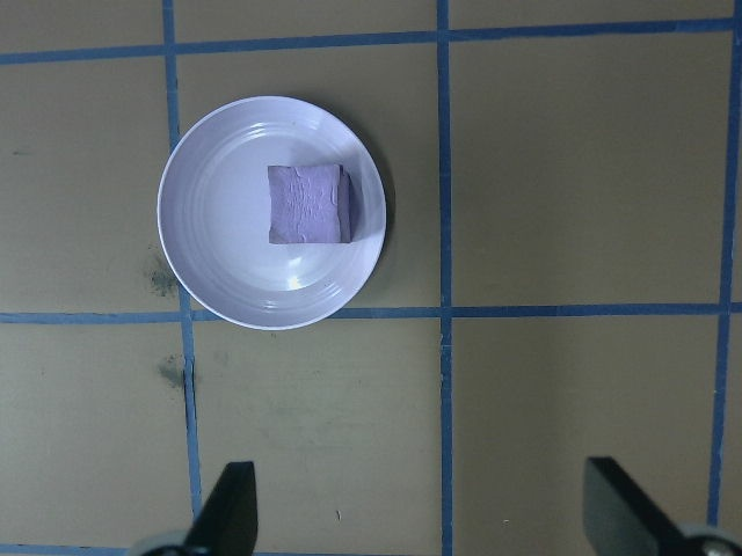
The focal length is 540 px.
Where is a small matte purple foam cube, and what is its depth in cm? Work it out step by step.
Location: (310, 196)
Opposite edges: (308, 166), (310, 242)
Size in pixels = √((310 − 308)² + (242 − 166)²) = 76 px
Actual size ≈ 5.9 cm
Depth = focal length × actual size / size in pixels = 540 × 5.9 / 76 = 41.9 cm
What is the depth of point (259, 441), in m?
0.505
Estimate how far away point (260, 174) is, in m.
0.474
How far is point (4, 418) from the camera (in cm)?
52.1
